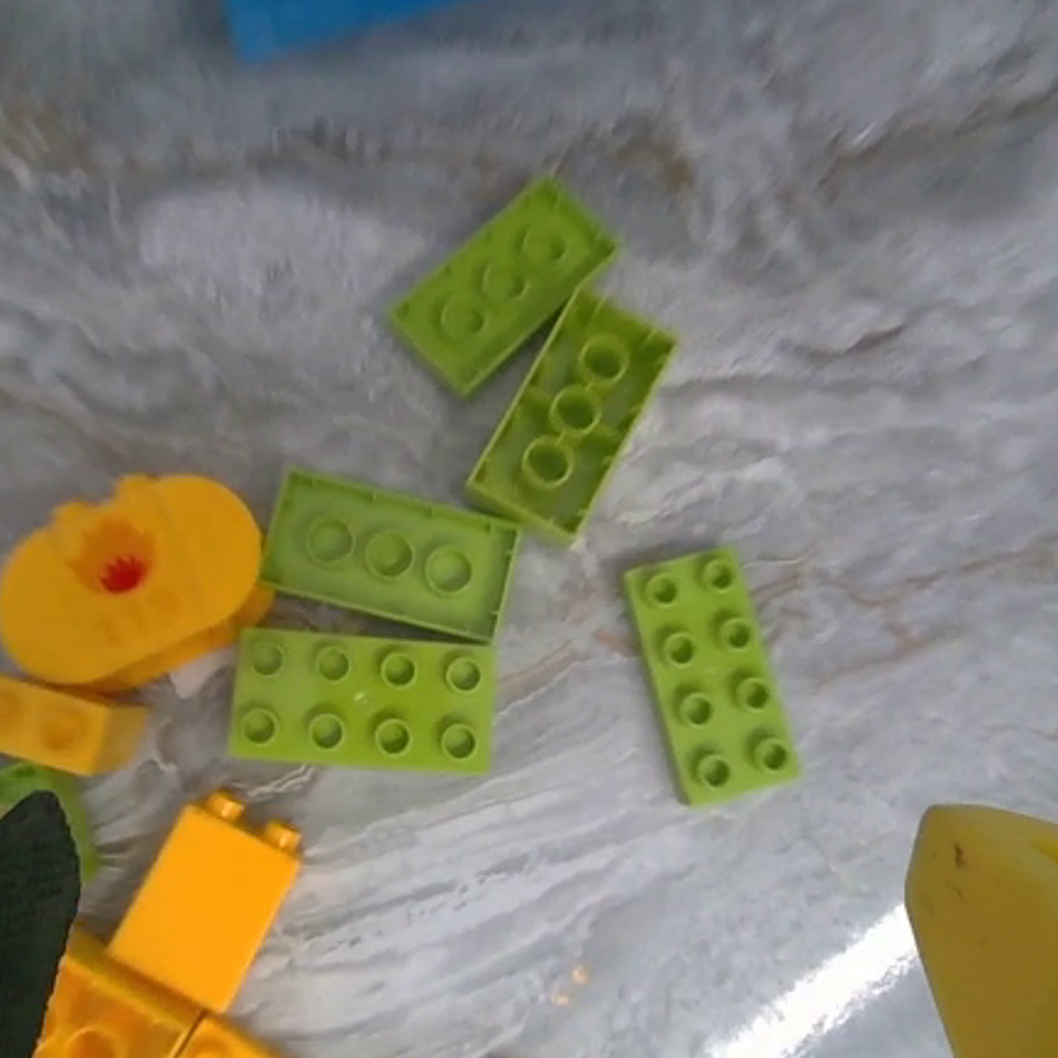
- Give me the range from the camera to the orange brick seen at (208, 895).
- It's 8.9 inches away.
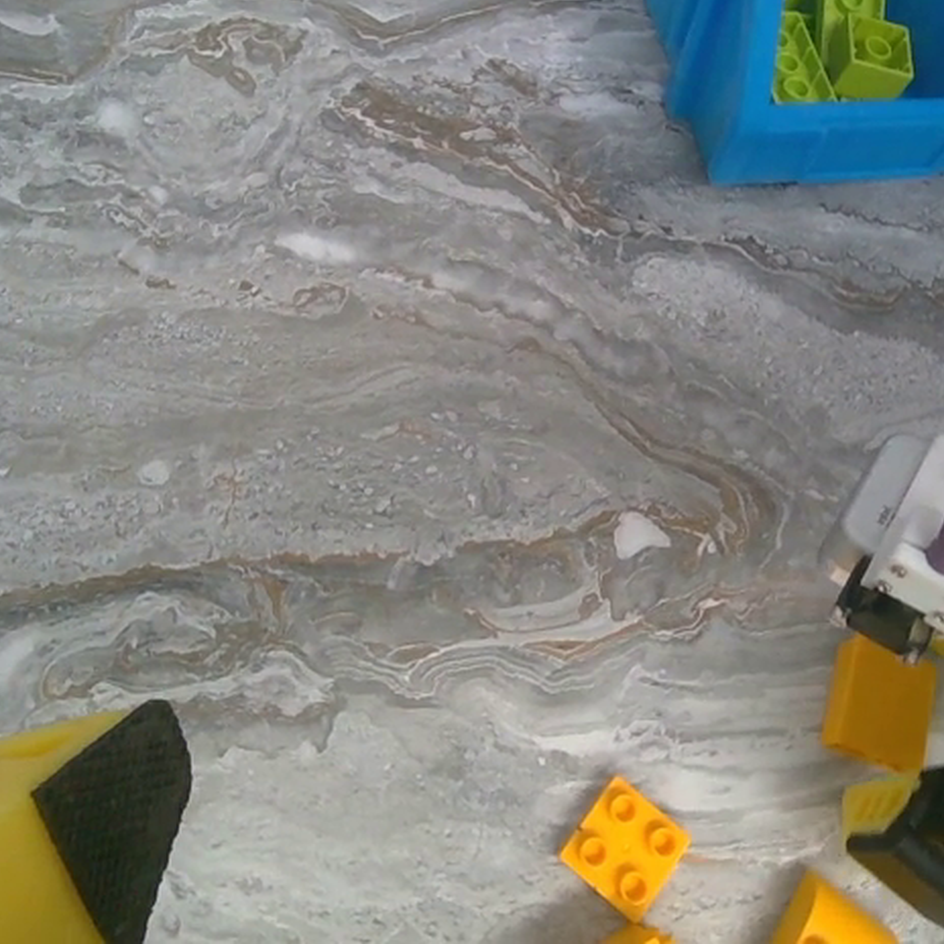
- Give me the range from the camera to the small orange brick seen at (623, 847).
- It's 10.0 inches away.
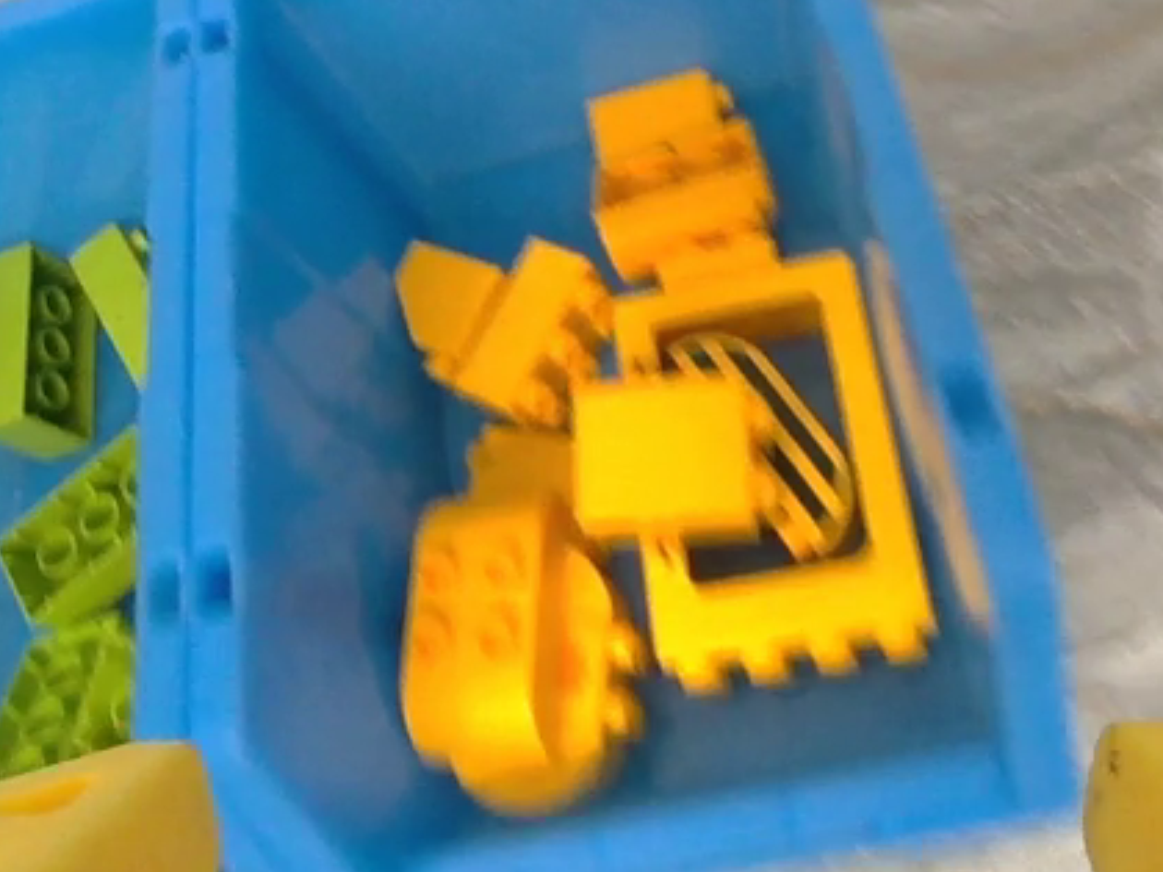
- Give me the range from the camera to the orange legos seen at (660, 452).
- It's 9.4 inches away.
